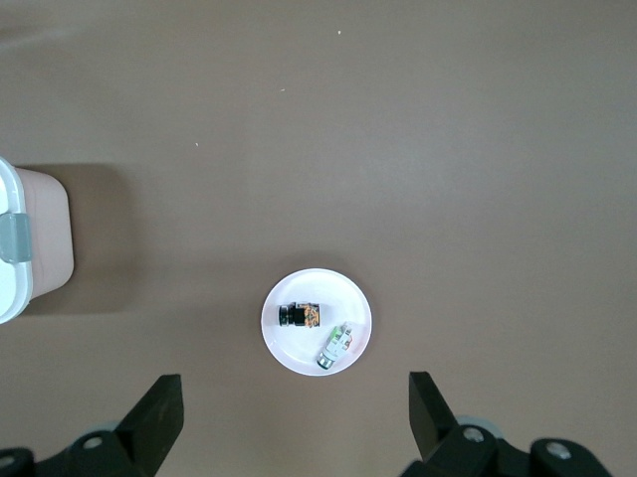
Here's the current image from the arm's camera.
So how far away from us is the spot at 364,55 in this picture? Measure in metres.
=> 0.617 meters
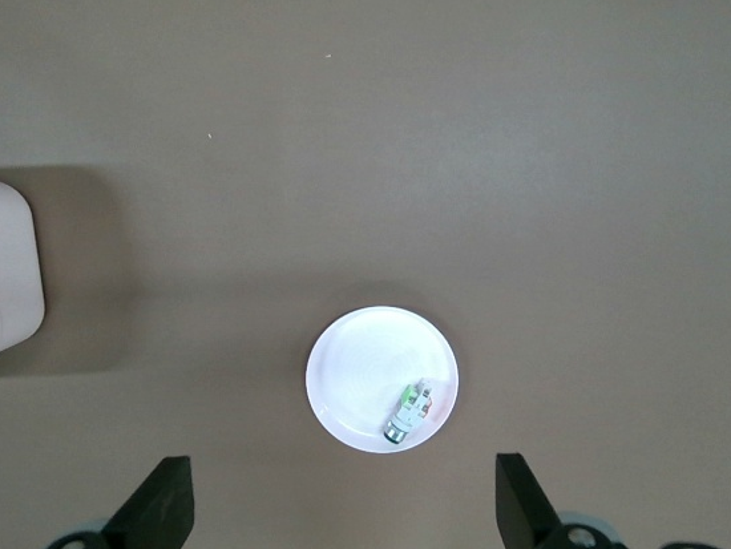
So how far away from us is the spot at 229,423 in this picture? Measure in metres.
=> 0.653 meters
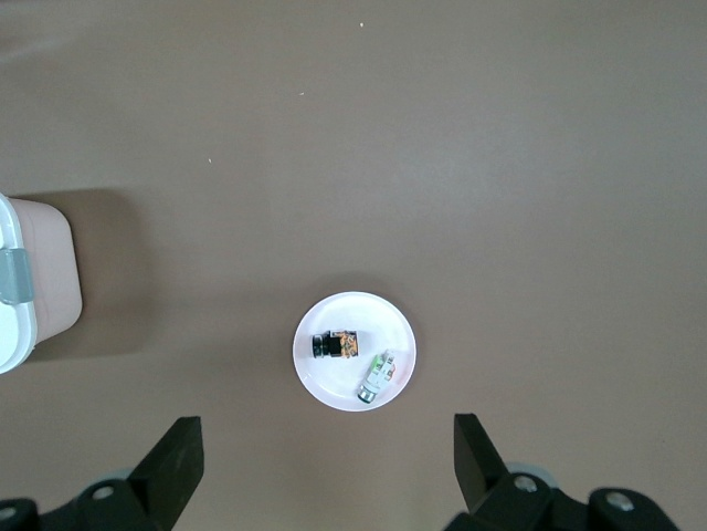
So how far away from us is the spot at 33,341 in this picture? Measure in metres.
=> 0.526 meters
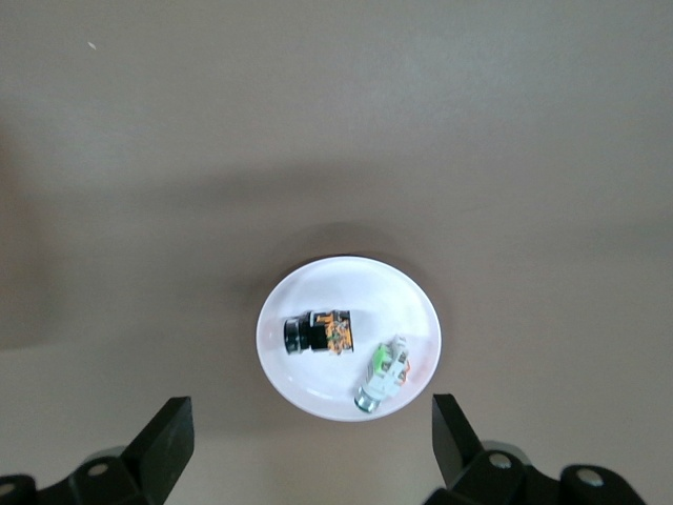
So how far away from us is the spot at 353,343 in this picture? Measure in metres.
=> 0.420 meters
